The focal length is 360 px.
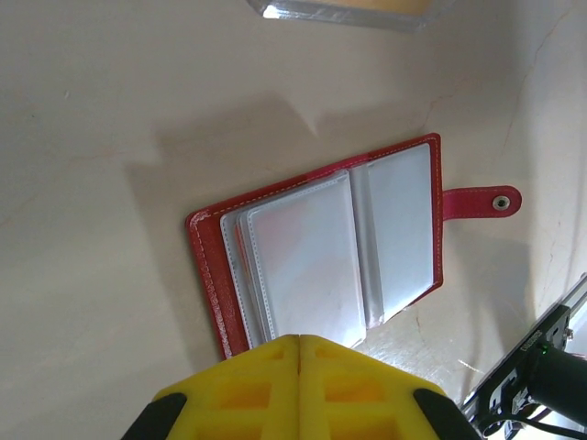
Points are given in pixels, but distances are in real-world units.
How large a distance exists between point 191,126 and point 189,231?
0.125 ft

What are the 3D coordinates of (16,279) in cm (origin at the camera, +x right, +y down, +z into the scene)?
(-8.3, 1.8, 10.7)

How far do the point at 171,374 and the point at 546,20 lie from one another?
354mm

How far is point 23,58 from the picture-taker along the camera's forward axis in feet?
0.325

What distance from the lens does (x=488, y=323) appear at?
32.1 centimetres

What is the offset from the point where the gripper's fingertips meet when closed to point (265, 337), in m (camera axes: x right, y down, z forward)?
(-0.014, 0.017, 0.065)

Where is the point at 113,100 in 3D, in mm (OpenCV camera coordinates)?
(-58, -38, 114)

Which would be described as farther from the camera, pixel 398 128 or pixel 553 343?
pixel 553 343

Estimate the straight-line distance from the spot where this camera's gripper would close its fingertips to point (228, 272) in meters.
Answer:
0.059

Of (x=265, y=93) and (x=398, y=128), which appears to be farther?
(x=398, y=128)

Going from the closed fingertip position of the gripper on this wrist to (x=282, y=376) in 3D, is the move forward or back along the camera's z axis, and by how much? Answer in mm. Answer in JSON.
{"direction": "back", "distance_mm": 24}

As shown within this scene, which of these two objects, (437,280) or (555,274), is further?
(555,274)

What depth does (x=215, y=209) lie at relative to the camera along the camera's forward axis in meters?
0.139

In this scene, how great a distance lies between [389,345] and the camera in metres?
0.233

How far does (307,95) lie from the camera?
0.158 m

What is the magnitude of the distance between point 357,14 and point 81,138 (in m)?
0.130

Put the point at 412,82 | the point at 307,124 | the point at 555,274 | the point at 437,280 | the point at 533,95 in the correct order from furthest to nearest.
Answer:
the point at 555,274 → the point at 533,95 → the point at 437,280 → the point at 412,82 → the point at 307,124

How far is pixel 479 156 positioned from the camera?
0.255 metres

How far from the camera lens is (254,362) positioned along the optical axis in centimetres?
7.5

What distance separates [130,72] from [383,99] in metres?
0.124

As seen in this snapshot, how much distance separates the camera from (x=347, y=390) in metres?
0.072

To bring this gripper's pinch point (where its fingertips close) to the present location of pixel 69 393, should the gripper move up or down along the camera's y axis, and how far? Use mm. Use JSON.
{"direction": "down", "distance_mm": 25}

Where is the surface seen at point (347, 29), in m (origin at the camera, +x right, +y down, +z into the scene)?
(0.024, -0.087, 0.164)

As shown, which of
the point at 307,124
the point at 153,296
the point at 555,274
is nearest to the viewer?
the point at 153,296

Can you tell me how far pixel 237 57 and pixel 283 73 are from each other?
0.022 m

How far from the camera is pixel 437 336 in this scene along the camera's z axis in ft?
0.880

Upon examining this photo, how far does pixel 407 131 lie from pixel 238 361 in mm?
168
